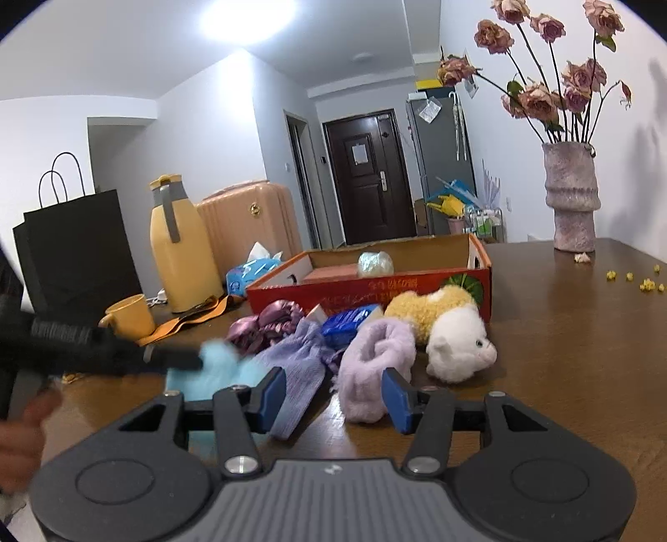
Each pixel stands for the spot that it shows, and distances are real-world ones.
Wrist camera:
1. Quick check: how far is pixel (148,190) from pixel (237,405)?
approx. 4.15 m
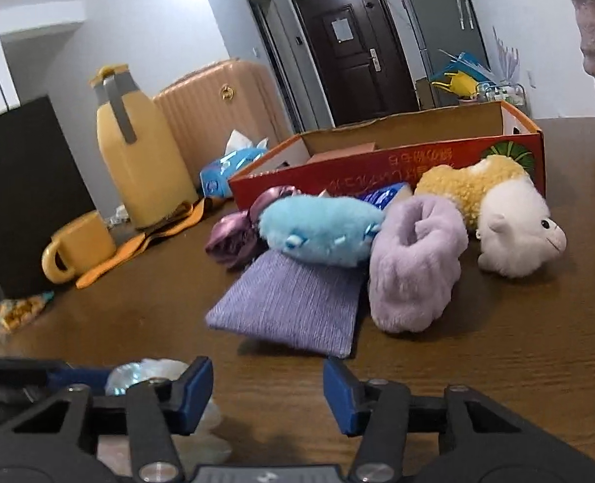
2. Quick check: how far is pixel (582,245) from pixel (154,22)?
approx. 3.48 m
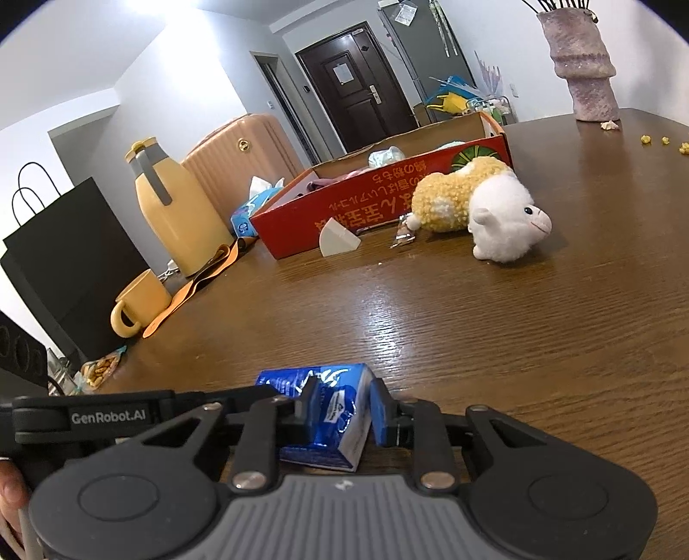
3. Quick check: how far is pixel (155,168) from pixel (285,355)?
approx. 0.53 m
